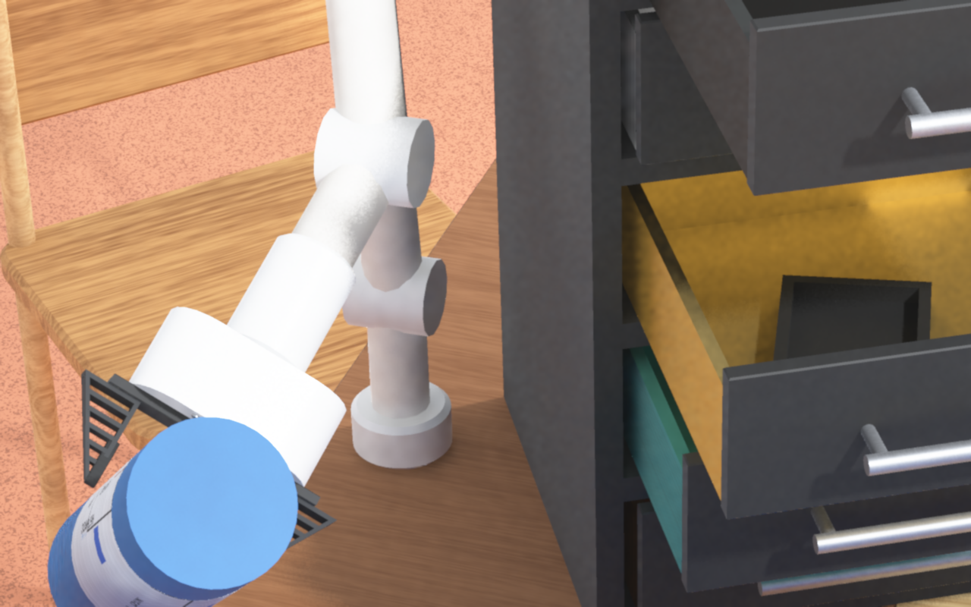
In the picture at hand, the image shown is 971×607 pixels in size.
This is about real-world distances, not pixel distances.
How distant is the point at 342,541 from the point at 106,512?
455mm

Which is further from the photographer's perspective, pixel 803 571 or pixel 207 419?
pixel 803 571

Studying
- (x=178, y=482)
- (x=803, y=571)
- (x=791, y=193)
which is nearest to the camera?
(x=178, y=482)

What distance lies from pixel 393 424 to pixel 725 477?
49.4cm

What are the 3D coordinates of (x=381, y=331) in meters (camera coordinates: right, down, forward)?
(-0.069, 0.018, 2.063)

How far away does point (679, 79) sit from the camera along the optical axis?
1717mm

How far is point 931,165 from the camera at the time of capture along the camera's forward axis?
4.939ft

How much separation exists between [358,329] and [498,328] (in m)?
0.77

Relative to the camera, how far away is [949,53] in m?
1.47

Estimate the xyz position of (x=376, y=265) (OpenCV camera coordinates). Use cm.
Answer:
(-7.1, -2.4, 203.0)

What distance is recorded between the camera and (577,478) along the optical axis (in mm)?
1925

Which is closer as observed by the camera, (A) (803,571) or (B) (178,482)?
(B) (178,482)

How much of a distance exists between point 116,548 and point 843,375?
1.261 feet

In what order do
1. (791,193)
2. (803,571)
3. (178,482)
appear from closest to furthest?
1. (178,482)
2. (803,571)
3. (791,193)

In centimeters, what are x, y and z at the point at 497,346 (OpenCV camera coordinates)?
(0.8, 3.1, 223.2)

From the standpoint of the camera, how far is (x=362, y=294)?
2.05 metres

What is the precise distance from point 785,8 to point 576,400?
0.34 m

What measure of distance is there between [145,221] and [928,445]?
5.555 ft

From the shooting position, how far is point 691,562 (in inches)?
69.35

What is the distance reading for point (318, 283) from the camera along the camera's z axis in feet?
5.73

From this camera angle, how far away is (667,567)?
6.228 feet

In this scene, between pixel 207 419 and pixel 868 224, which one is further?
pixel 868 224

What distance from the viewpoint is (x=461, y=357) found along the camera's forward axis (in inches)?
87.45
